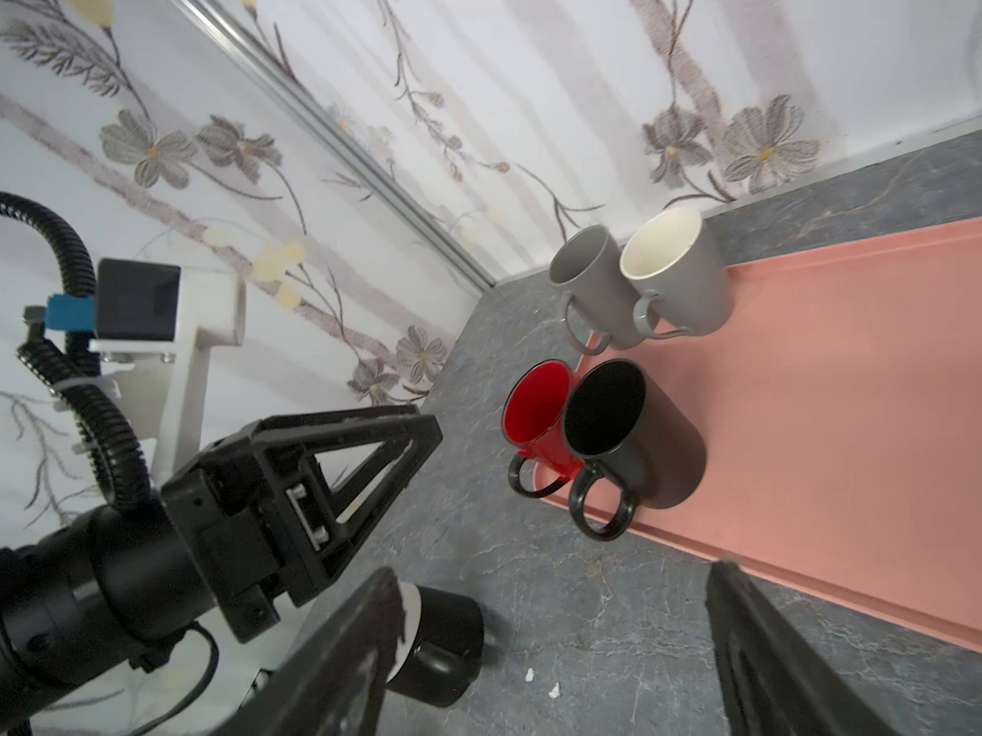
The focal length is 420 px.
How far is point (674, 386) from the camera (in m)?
0.410
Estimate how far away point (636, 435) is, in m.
0.289
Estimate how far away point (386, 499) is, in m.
0.203
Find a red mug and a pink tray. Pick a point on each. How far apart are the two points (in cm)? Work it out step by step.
Red mug: pixel (533, 412), depth ≈ 44.2 cm
Pink tray: pixel (876, 397), depth ≈ 28.7 cm
Difference across the image ≈ 24.5 cm
Depth difference = 44.2 − 28.7 = 15.5 cm
Total distance = √(difference across the image² + depth difference²) = √(24.5² + 15.5²) = 29.0 cm
